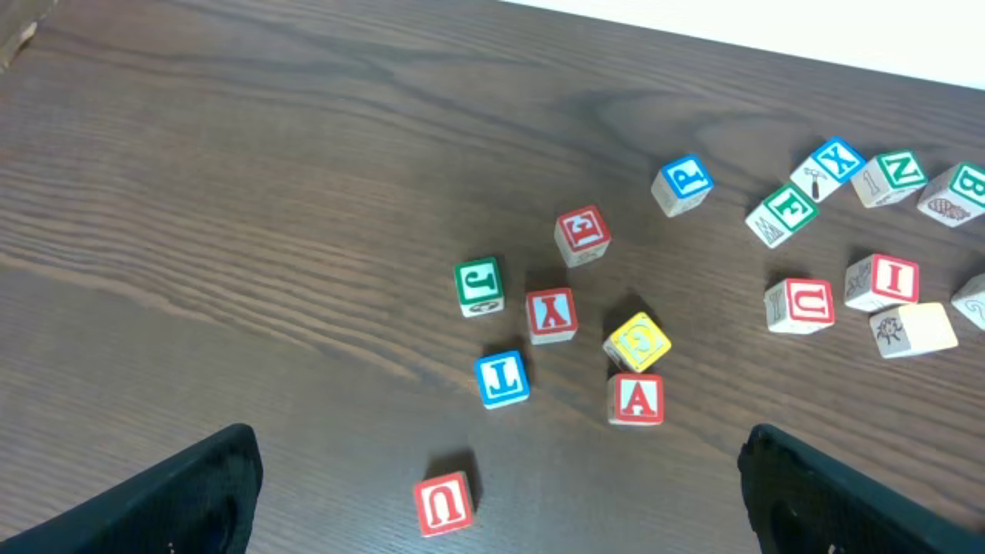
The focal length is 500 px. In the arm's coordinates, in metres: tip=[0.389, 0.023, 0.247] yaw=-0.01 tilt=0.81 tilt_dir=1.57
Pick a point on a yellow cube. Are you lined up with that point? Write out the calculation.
Yellow cube: at (637, 343)
Going straight down, the gripper lands at: (495, 460)
Offset right in the picture ≈ 0.092 m
Offset up in the picture ≈ 0.072 m
Picture right, in the arm's axes = (cos(yaw), sin(yaw)) = (cos(-0.01), sin(-0.01)) = (1.000, -0.010)
Picture up, in the arm's axes = (-sin(yaw), cos(yaw)) = (0.010, 1.000)
Move = offset right × picture right + offset up × picture up = 0.092 × (1.000, -0.010) + 0.072 × (0.010, 1.000) = (0.093, 0.071) m
New position = tip + move = (0.389, 0.023) + (0.093, 0.071) = (0.482, 0.094) m
Length of the move = √(0.093² + 0.071²) = 0.117 m
Lined up (within 0.02 m)? 0.117 ≥ 0.02, so no
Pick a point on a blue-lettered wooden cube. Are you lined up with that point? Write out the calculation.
Blue-lettered wooden cube: at (682, 186)
Going straight down, the gripper lands at: (495, 460)
Offset right in the picture ≈ 0.134 m
Offset up in the picture ≈ 0.187 m
Picture right, in the arm's axes = (cos(yaw), sin(yaw)) = (cos(-0.01), sin(-0.01)) = (1.000, -0.010)
Picture up, in the arm's axes = (-sin(yaw), cos(yaw)) = (0.010, 1.000)
Move = offset right × picture right + offset up × picture up = 0.134 × (1.000, -0.010) + 0.187 × (0.010, 1.000) = (0.136, 0.186) m
New position = tip + move = (0.389, 0.023) + (0.136, 0.186) = (0.525, 0.209) m
Length of the move = √(0.136² + 0.186²) = 0.230 m
Lined up (within 0.02 m)? 0.230 ≥ 0.02, so no
